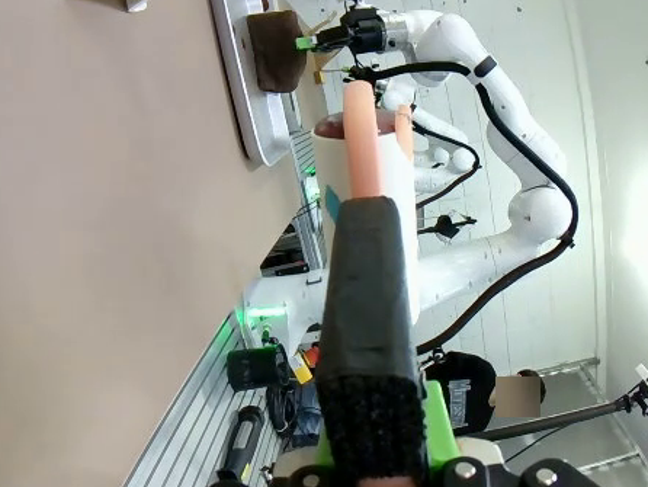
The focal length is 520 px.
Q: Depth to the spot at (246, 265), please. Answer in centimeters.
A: 73.9 cm.
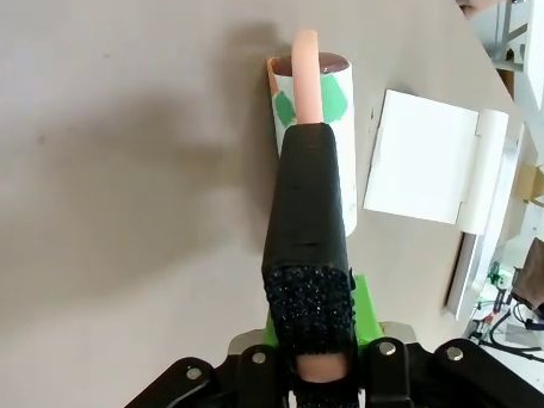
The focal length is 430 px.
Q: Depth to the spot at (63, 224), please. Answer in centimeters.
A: 15.9 cm.
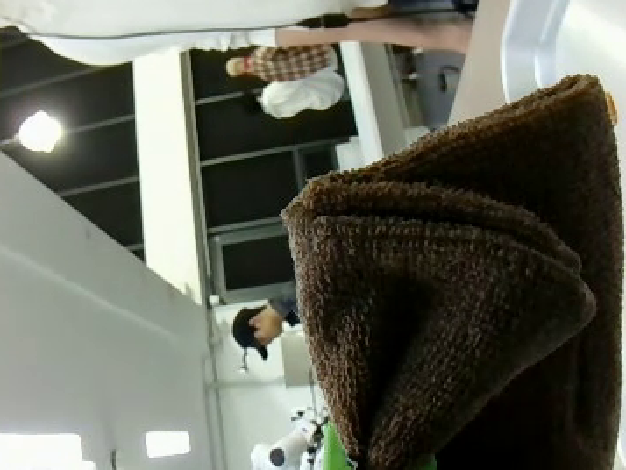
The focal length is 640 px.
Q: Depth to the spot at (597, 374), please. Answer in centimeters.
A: 12.8 cm.
